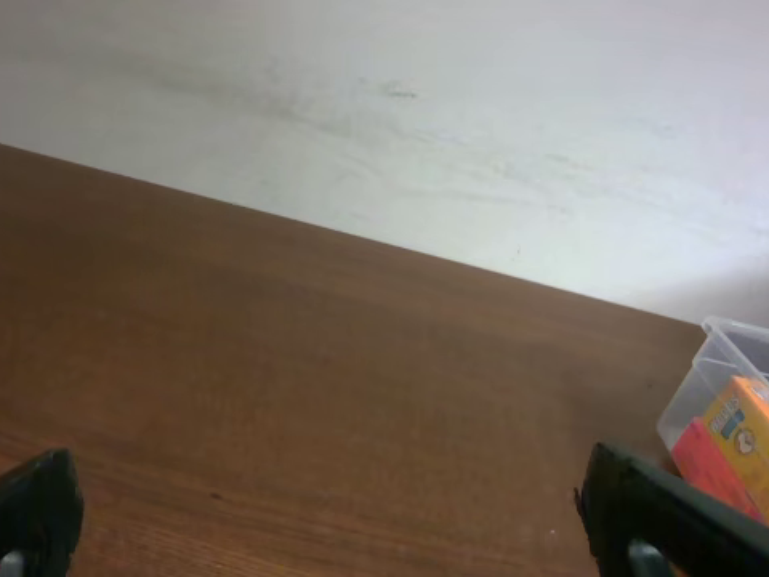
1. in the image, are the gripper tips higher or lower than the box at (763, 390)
lower
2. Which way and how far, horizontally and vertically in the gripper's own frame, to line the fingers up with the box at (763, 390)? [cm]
right: 27.1 centimetres, then down: 12.9 centimetres
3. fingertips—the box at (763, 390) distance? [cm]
35.9 centimetres
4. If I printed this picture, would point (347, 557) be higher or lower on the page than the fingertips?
lower
